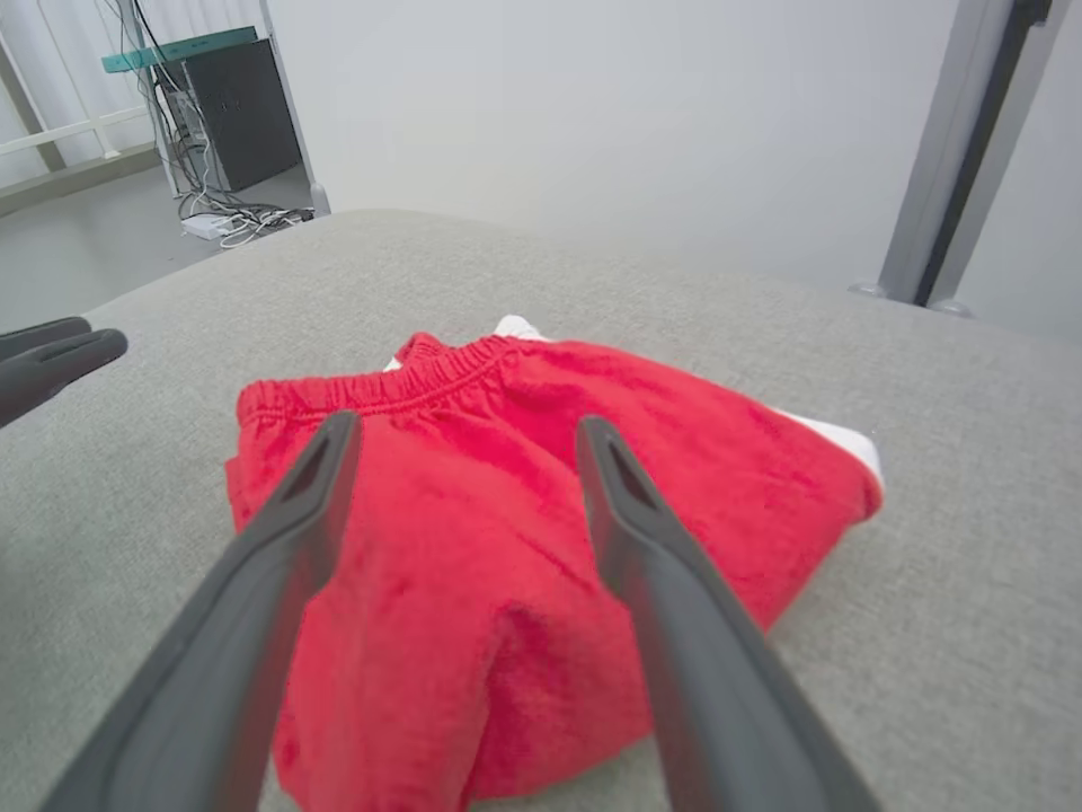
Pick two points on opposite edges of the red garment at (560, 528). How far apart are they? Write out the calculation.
Actual size ≈ 13.2 cm
Endpoints: (528, 341), (600, 762)
Apparent size = sqrt((600 - 528)^2 + (762 - 341)^2) = 427 px
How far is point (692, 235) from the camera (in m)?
0.644
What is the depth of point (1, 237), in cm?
184.7
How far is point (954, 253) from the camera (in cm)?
49.4
